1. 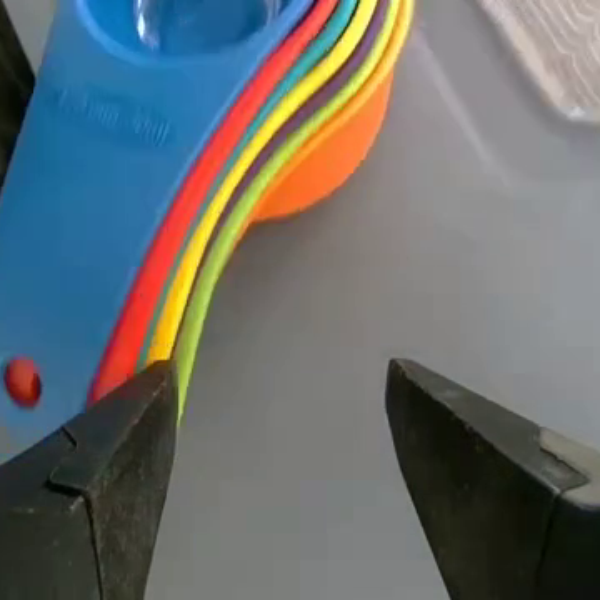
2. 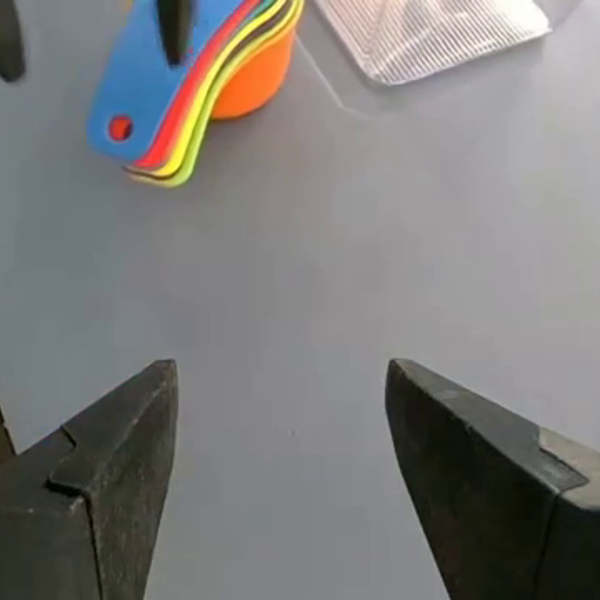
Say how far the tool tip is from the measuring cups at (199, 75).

154 mm

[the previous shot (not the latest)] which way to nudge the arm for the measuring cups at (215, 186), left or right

left

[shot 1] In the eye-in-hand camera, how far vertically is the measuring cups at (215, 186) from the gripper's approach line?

up: 41 mm

